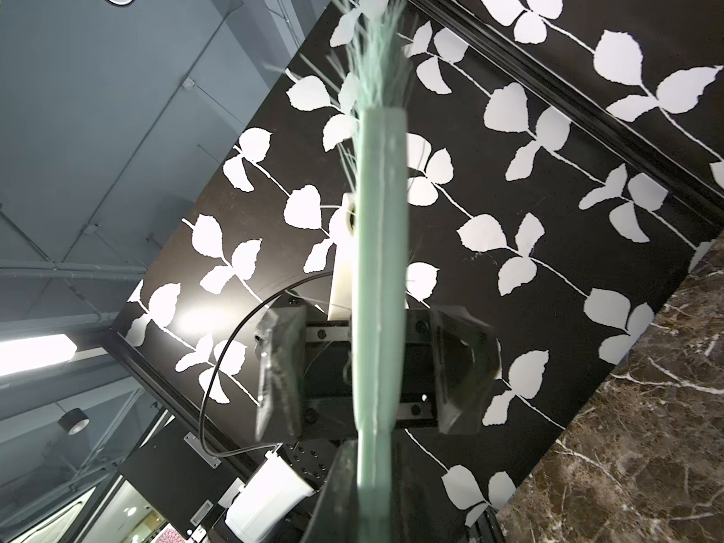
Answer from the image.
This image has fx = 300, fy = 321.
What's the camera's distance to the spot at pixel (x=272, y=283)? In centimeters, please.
69.2 cm
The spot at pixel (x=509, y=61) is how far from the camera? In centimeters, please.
59.4 cm
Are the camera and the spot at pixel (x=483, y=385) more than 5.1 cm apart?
Yes
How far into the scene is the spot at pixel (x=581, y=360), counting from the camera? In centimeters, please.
62.0 cm
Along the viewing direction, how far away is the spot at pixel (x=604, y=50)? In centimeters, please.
49.2 cm
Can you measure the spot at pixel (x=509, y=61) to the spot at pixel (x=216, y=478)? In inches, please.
42.5 in
